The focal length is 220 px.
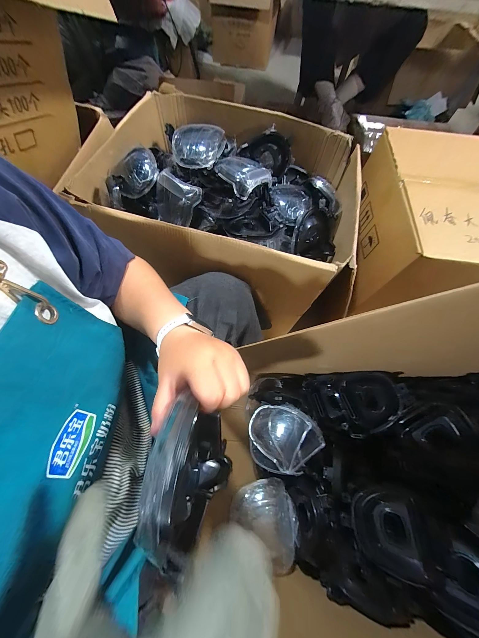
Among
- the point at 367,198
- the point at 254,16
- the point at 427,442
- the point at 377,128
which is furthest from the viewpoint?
the point at 254,16

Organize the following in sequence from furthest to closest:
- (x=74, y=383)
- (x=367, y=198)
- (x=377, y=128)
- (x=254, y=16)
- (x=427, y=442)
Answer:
(x=254, y=16) → (x=377, y=128) → (x=367, y=198) → (x=427, y=442) → (x=74, y=383)

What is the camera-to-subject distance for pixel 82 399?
246 mm

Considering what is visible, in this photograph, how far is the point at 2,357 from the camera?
6.93 inches

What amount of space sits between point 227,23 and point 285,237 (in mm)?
1821

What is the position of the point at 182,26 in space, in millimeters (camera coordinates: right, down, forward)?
(-277, -1429, 1095)

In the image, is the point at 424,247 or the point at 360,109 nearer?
the point at 424,247

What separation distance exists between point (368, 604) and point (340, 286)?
2.307ft

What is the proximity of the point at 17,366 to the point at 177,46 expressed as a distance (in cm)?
169.2

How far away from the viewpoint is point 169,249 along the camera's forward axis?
0.489m

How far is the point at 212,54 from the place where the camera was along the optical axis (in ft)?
5.470

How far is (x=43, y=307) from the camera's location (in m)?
0.213

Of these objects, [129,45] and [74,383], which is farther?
[129,45]

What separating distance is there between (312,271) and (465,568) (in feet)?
1.801

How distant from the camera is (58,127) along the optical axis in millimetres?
495

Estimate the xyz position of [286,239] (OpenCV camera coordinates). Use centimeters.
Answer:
(12.9, -21.7, 61.4)

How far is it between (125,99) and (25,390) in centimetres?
132.0

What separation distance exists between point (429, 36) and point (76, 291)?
90.57 inches

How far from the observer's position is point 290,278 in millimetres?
486

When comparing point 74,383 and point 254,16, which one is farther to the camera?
point 254,16

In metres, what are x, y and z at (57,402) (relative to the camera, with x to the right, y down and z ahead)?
(-0.178, 0.081, 0.219)

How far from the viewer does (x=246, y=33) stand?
1.392 meters

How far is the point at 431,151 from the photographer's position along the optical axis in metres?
0.550
